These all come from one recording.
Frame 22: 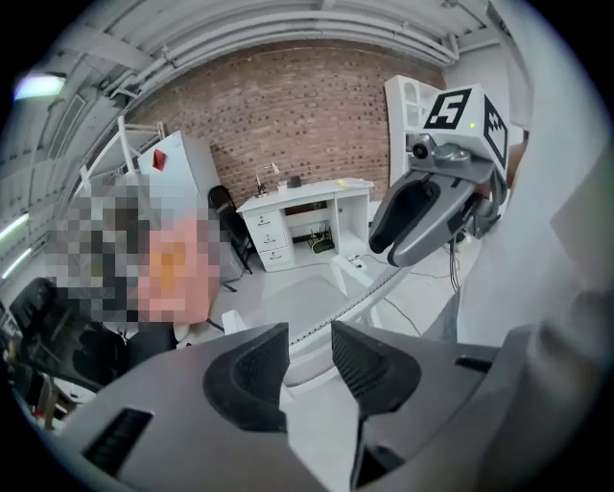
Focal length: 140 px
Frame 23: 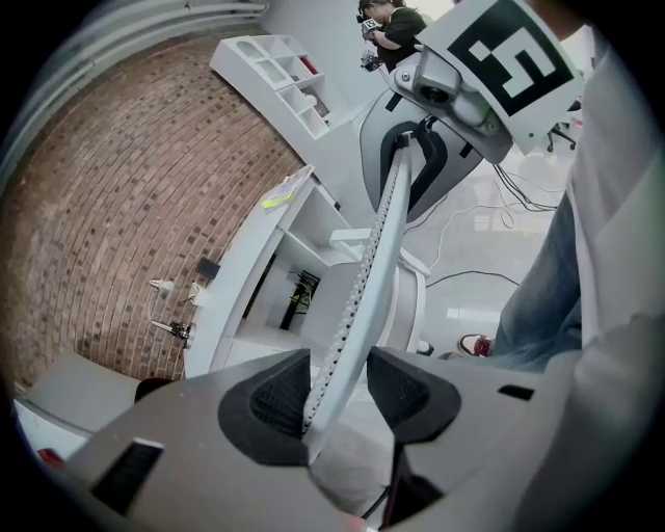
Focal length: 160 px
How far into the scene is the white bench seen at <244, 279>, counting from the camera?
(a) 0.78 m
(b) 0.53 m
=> (b) 0.53 m
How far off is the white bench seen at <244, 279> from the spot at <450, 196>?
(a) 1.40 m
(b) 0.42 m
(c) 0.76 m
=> (a) 1.40 m
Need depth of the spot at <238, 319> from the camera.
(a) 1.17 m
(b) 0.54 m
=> (b) 0.54 m
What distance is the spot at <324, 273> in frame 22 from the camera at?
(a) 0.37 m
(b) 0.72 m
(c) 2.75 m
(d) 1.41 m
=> (d) 1.41 m
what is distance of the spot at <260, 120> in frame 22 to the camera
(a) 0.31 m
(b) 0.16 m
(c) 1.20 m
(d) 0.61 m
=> (c) 1.20 m
